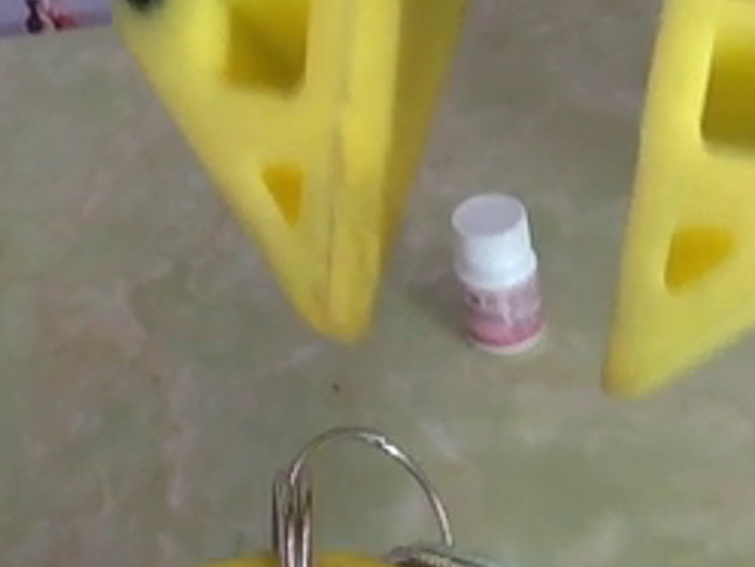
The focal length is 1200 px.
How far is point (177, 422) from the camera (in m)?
0.43
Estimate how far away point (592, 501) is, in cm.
35.6
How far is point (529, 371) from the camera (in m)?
0.41
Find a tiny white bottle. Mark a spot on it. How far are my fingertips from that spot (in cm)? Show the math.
Where the fingertips would meet: at (295, 541), depth: about 9.5 cm
Tiny white bottle: at (495, 228), depth: about 39.9 cm
Forward = object depth - fingertip depth = 39.9 - 9.5 = 30.4 cm
Right of the fingertips: about 7.0 cm
Down from the fingertips: about -1.0 cm
Distance = sqrt(forward^2 + right^2 + down^2) = sqrt(30.4^2 + 7.0^2 + (-1.0)^2) = 31.2 cm
